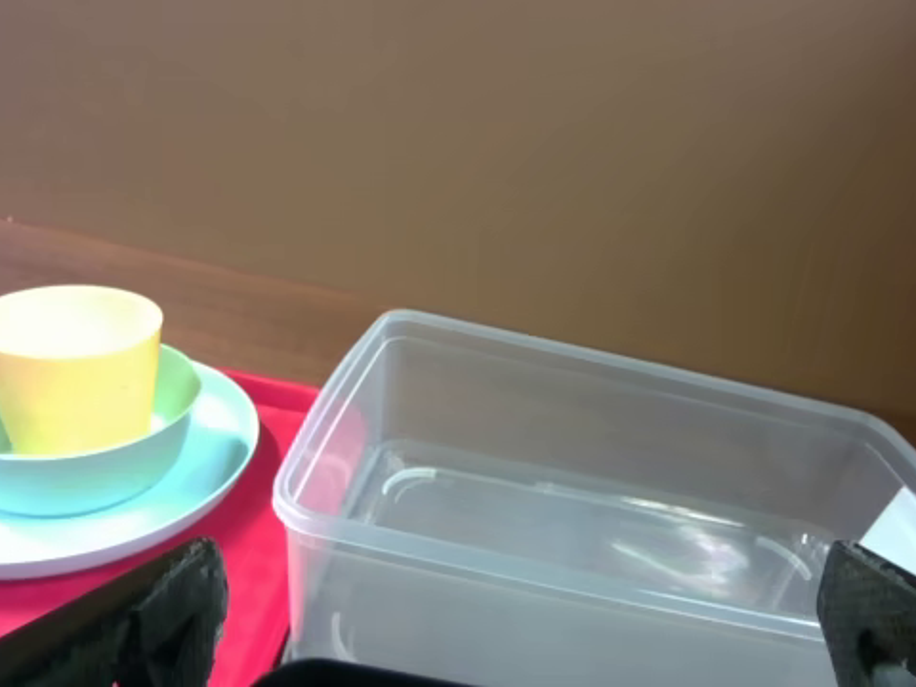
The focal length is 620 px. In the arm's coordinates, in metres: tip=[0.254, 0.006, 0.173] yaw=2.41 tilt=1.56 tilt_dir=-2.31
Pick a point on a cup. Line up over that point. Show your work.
Cup: pixel (63, 340)
Going straight down, the gripper lands: below the picture
Error right in the picture ≈ -0.207 m
Error up in the picture ≈ 0.201 m
Picture right, in the arm's axes = (cos(yaw), sin(yaw)) = (cos(2.41), sin(2.41)) = (-0.744, 0.668)
Picture up, in the arm's axes = (-sin(yaw), cos(yaw)) = (-0.668, -0.744)
Move = error right · picture right + error up · picture up = -0.207 · (-0.744, 0.668) + 0.201 · (-0.668, -0.744) = (0.020, -0.288) m
New position = tip + move = (0.254, 0.006) + (0.020, -0.288) = (0.274, -0.282) m
Length of the move = √(0.020² + (-0.288)²) = 0.289 m
Lined up before the move (within 0.02 m)? 0.289 ≥ 0.02, so no
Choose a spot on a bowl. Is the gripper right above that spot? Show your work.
Bowl: pixel (29, 485)
Going straight down, the gripper lands: below the picture
Error right in the picture ≈ -0.192 m
Error up in the picture ≈ 0.148 m
Picture right, in the arm's axes = (cos(yaw), sin(yaw)) = (cos(2.41), sin(2.41)) = (-0.744, 0.668)
Picture up, in the arm's axes = (-sin(yaw), cos(yaw)) = (-0.668, -0.744)
Move = error right · picture right + error up · picture up = -0.192 · (-0.744, 0.668) + 0.148 · (-0.668, -0.744) = (0.044, -0.238) m
New position = tip + move = (0.254, 0.006) + (0.044, -0.238) = (0.298, -0.232) m
Length of the move = √(0.044² + (-0.238)²) = 0.242 m
Lined up (within 0.02 m)? 0.242 ≥ 0.02, so no
